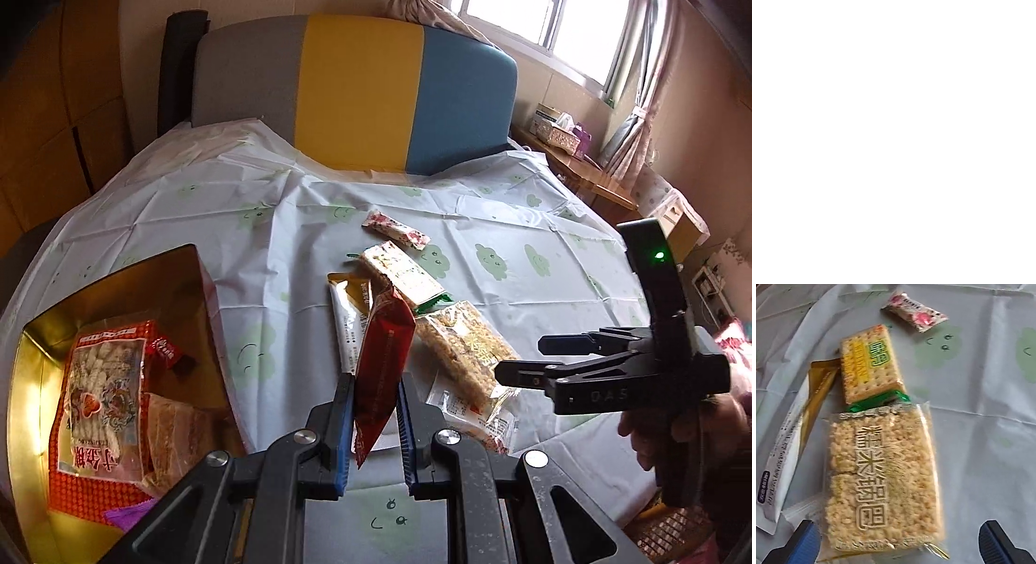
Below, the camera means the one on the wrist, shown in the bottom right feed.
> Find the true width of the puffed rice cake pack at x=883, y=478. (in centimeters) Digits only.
7.3
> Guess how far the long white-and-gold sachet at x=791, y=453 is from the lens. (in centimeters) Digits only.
20.5
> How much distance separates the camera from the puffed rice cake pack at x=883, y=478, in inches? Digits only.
6.3
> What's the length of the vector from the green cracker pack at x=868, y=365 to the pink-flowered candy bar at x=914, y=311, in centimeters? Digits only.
8.3
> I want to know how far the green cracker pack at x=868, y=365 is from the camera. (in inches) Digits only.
8.3
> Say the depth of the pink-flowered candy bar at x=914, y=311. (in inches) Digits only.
9.1
